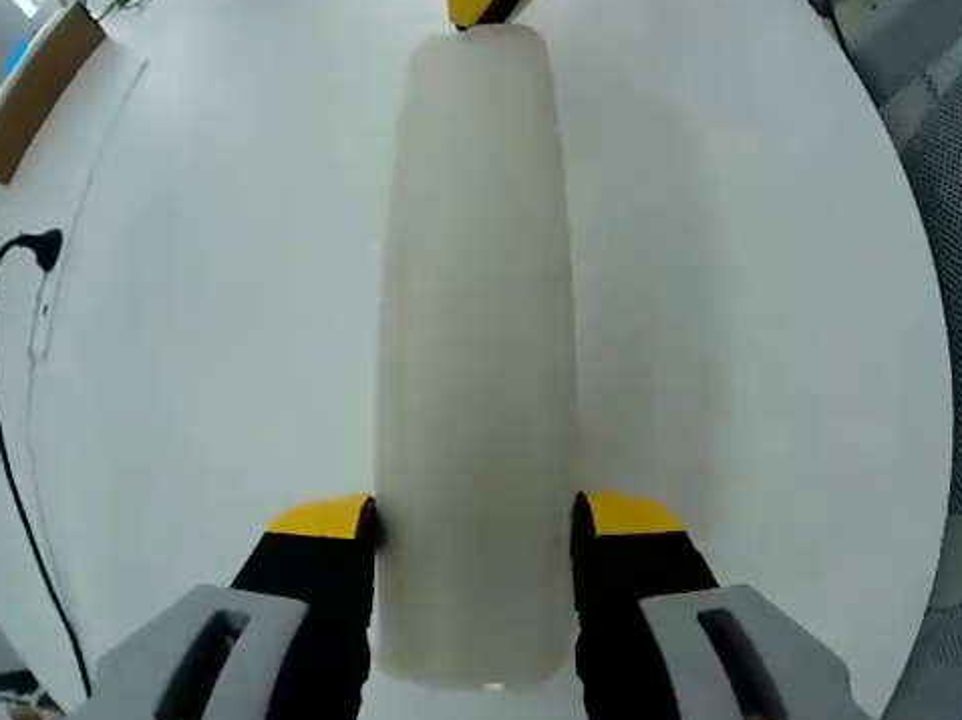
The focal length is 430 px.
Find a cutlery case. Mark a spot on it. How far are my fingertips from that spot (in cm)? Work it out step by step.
Where the fingertips would meet: at (482, 466), depth ≈ 12.4 cm
Cutlery case: at (475, 358), depth ≈ 10.3 cm
Forward = object depth − fingertip depth = 10.3 − 12.4 = -2.1 cm
Right of the fingertips ≈ -0.1 cm
Down from the fingertips ≈ -3.7 cm
Distance = √(forward² + right² + down²) = √((-2.1)² + (-0.1)² + (-3.7)²) = 4.3 cm
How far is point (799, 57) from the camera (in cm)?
16.7
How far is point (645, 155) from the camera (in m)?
0.158
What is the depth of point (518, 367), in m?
0.104
